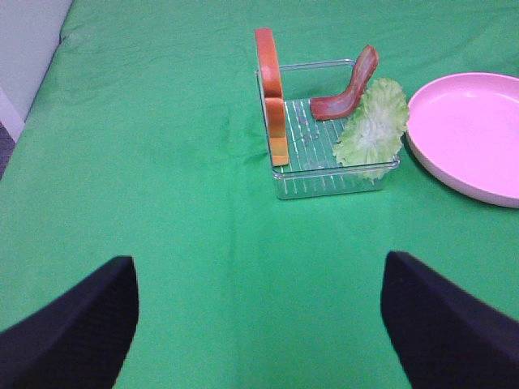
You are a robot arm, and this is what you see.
(1) Distance the end effector must still advance to come level with the bacon strip @ (x=330, y=107)? Use centimetres.
Solution: 43.5 centimetres.
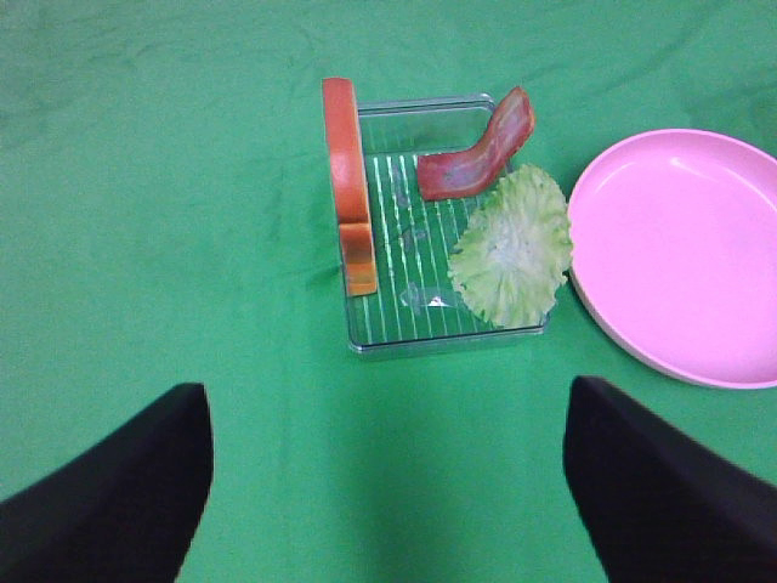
(2) Distance the end effector must still advance to come level with the bacon strip @ (x=454, y=175)? Use centimetres.
Solution: 37.6 centimetres.
